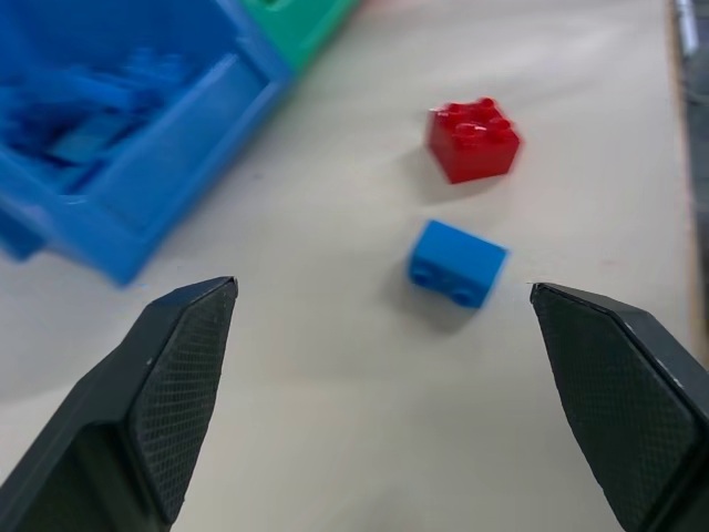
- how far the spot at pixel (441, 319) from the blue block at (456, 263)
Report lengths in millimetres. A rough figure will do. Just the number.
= 22
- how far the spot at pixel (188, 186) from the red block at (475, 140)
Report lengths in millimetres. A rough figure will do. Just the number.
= 120
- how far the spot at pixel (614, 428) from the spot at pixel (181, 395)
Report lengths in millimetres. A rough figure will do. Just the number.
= 71
